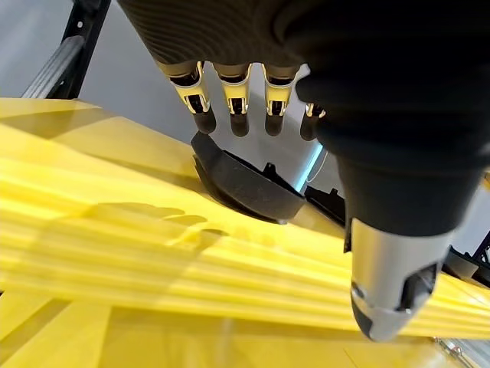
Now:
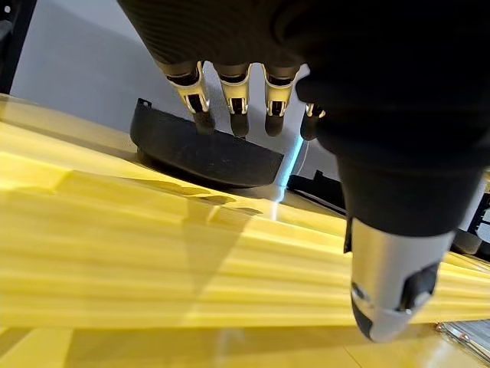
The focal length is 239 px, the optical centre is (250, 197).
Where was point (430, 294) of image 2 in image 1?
on the gripper
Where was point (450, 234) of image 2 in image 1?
on the gripper
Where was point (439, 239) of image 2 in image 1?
on the gripper
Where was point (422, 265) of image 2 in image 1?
on the gripper
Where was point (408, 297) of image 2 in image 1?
on the gripper
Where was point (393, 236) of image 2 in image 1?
on the gripper
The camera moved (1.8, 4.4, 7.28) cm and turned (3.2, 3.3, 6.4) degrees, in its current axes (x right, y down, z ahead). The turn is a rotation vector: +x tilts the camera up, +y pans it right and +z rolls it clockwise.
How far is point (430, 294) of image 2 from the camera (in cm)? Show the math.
In image 1: it moves with the camera, so can't triangulate
Estimated depth ≈ 7.0 cm
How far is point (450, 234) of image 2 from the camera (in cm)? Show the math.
In image 1: it moves with the camera, so can't triangulate
Estimated depth ≈ 6.4 cm
